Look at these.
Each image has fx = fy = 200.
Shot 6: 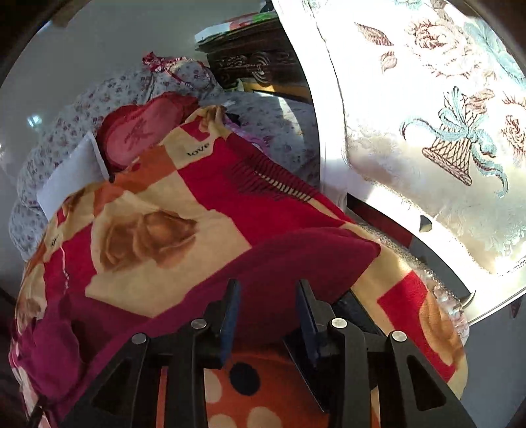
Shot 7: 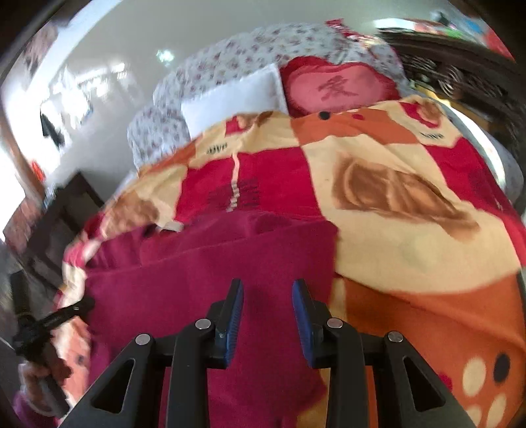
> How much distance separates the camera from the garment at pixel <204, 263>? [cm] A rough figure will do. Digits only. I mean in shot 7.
18
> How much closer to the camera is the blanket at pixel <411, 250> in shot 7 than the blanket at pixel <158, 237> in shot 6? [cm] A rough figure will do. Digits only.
13
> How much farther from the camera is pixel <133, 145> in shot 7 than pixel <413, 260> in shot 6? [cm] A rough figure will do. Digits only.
53
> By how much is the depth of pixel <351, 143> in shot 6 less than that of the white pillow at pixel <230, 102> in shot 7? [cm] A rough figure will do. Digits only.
35
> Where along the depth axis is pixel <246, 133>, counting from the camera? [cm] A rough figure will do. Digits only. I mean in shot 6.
41
